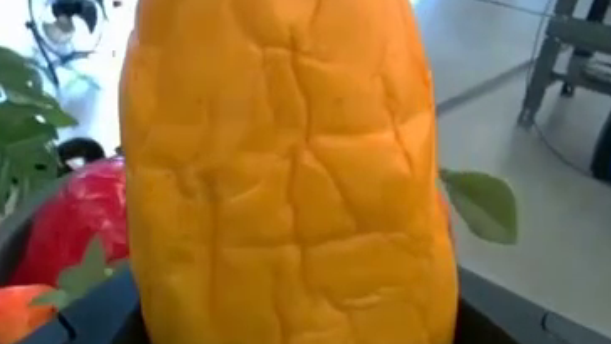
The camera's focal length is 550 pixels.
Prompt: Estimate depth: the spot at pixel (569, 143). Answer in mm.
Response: ~2854 millimetres

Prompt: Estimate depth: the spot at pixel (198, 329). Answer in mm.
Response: ~71 millimetres

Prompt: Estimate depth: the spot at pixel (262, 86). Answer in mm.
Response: ~69 millimetres

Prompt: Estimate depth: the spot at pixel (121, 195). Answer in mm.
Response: ~213 millimetres

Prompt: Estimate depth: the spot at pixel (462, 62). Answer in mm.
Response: ~3742 millimetres

